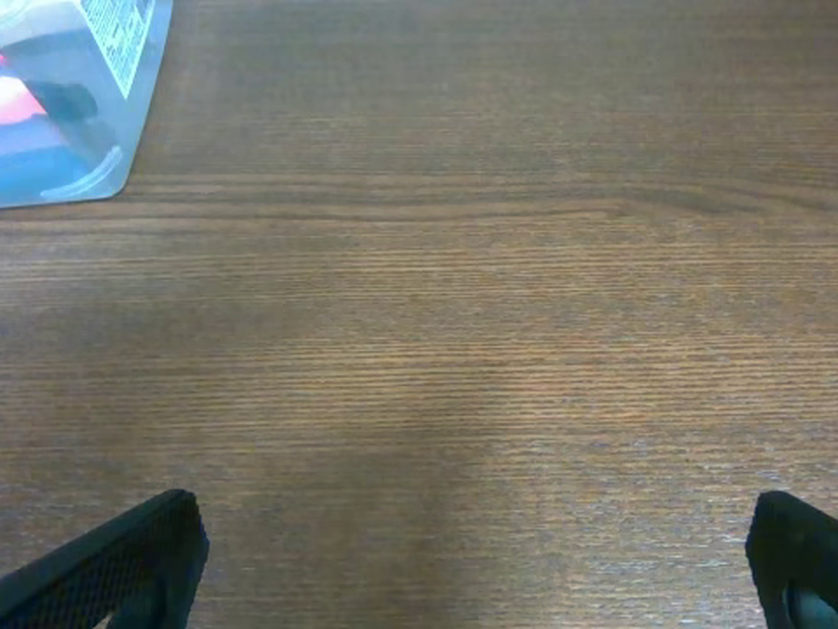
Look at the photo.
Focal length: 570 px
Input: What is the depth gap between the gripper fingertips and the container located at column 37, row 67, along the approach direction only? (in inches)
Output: Roughly 6.2 in
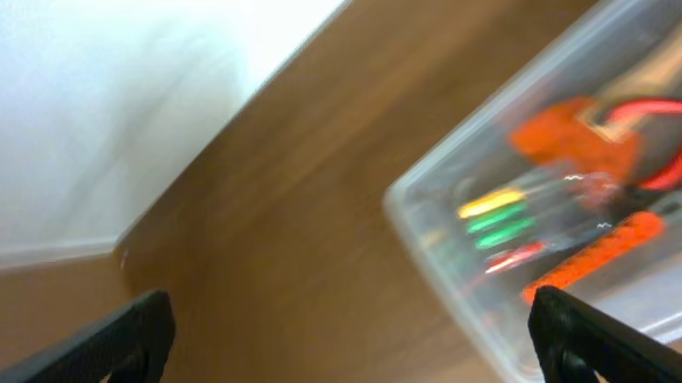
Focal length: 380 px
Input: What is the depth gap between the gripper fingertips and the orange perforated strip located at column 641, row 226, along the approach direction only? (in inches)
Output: Roughly 7.1 in
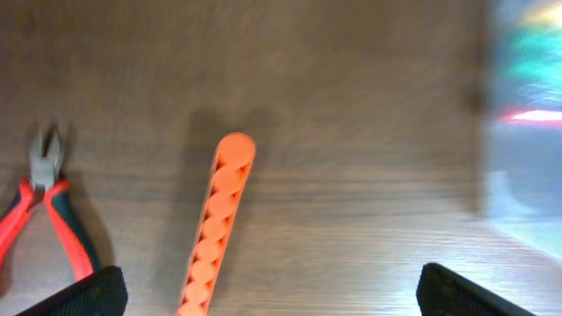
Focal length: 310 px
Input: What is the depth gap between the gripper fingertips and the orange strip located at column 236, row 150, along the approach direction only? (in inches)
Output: Roughly 3.1 in
